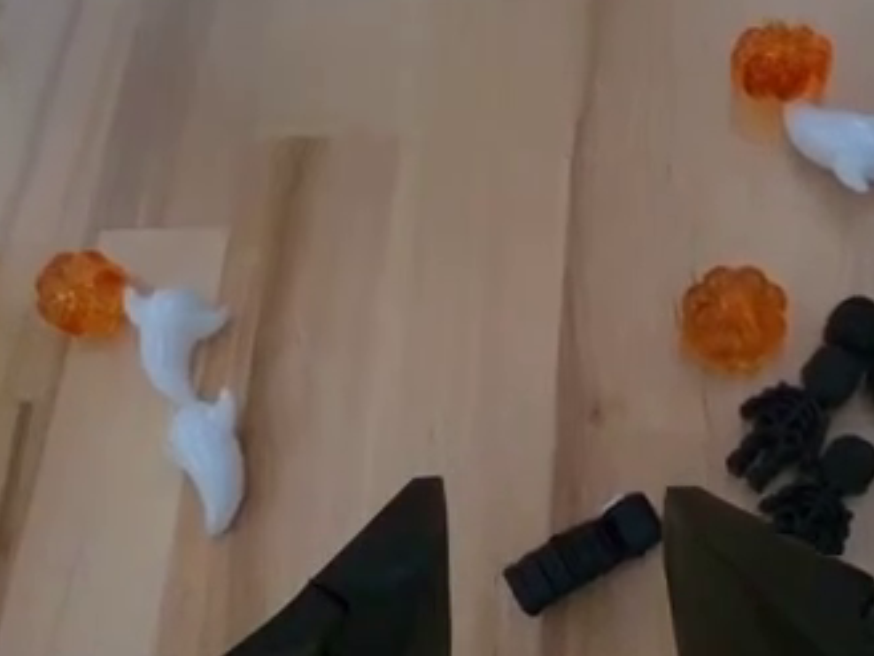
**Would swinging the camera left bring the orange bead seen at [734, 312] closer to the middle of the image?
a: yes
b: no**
b

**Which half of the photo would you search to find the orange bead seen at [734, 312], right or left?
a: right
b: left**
a

